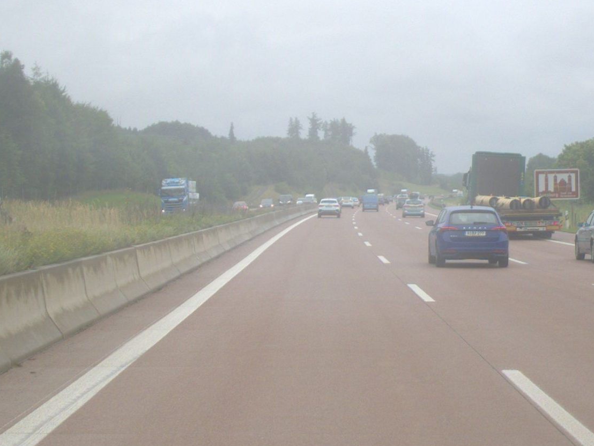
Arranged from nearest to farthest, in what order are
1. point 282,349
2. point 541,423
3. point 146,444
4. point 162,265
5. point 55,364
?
1. point 146,444
2. point 541,423
3. point 55,364
4. point 282,349
5. point 162,265

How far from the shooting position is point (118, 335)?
21.4m

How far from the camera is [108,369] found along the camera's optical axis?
1703 cm

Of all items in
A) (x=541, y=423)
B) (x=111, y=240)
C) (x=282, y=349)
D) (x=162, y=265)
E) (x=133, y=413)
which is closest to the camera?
(x=541, y=423)

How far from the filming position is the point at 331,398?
14.6 meters

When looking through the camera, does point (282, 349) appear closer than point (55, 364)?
No

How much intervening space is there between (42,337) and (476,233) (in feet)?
79.9

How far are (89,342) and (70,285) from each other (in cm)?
95

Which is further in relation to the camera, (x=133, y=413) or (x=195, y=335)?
(x=195, y=335)

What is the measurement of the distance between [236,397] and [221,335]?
22.3ft

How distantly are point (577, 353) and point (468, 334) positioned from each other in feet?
9.46

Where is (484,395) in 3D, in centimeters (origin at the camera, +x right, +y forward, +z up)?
(153, 1492, -140)

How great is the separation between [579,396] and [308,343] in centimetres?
589

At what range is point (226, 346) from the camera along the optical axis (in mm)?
19668

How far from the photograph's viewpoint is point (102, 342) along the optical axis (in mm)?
20429

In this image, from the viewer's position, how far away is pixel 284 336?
21.4 m

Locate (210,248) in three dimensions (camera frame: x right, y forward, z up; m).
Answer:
(-2.07, 44.19, -0.61)

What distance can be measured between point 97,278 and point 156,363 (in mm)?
5968

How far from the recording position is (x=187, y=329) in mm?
22542

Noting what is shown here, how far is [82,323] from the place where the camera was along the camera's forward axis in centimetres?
2107

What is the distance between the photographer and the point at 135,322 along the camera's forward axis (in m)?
23.5

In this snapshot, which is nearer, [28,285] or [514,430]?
[514,430]

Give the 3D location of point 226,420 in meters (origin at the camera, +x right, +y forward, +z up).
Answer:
(-0.50, 13.12, -1.40)
